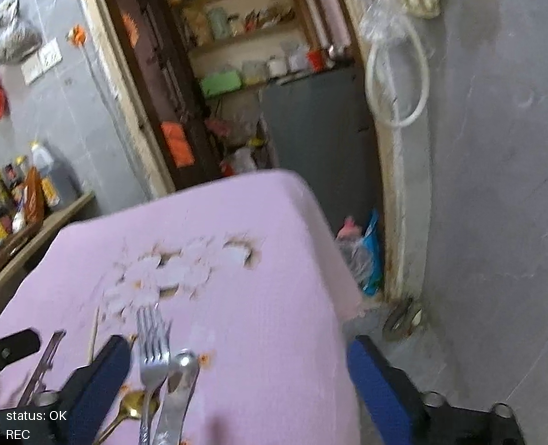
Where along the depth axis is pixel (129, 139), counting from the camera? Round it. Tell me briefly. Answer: Around 77 centimetres.
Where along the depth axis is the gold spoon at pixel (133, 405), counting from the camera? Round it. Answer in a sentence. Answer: It's 15 centimetres away.
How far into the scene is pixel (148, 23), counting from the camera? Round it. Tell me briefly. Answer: Depth: 121 centimetres.
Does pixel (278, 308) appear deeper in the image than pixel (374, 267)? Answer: nope
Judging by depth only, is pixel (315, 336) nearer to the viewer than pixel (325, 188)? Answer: yep
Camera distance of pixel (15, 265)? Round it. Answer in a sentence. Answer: It's about 47 centimetres away.
